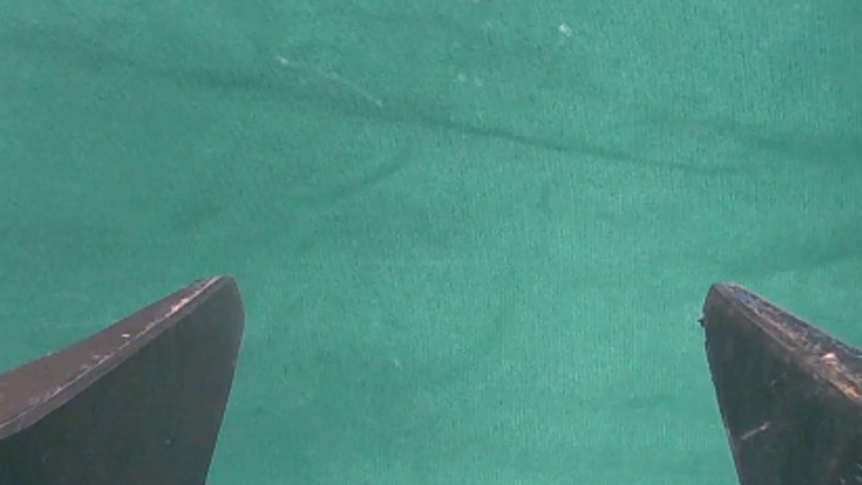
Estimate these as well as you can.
Operator: Could you work out how far sideways the hand needs to shift to line up with the green cloth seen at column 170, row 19? Use centimeters. Number only. Count right as positive.
Robot: -8.2
Operator: Please estimate how far the green cloth lies ahead of the gripper tips along its pointing axis. Use centimeters. Number only.
Robot: 9.6
